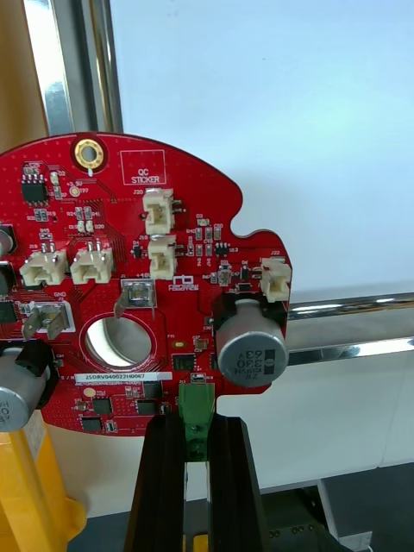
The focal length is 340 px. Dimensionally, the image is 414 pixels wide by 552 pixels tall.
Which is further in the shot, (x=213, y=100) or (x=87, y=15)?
(x=213, y=100)

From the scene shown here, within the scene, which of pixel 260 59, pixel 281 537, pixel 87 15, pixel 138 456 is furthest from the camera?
pixel 281 537

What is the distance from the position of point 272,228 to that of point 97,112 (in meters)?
0.11

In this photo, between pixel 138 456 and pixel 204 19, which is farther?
pixel 138 456

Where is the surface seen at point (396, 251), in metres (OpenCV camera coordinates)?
(0.127, -0.010, 0.216)

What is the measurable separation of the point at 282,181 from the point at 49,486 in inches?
9.54

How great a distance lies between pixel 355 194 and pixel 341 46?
7.7 cm

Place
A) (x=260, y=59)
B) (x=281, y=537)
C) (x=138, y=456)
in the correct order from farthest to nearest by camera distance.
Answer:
1. (x=281, y=537)
2. (x=138, y=456)
3. (x=260, y=59)

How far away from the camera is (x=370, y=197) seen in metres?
0.20

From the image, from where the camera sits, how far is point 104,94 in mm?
157

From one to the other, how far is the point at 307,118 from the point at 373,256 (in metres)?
0.10

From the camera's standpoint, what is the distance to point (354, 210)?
0.20 metres

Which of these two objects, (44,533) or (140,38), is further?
(44,533)

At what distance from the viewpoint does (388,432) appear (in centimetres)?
28.5

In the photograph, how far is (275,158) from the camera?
18.4 centimetres

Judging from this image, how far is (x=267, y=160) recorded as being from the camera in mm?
183

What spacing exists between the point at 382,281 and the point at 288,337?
7.7 centimetres

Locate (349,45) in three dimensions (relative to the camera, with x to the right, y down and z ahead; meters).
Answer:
(0.075, -0.111, 0.167)

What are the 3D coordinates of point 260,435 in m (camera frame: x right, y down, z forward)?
(0.048, 0.132, 0.265)

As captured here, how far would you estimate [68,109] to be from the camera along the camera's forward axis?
0.14 metres

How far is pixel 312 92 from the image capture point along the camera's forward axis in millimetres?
173

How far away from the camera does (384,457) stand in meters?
0.30

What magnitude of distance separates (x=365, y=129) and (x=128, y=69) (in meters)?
0.13
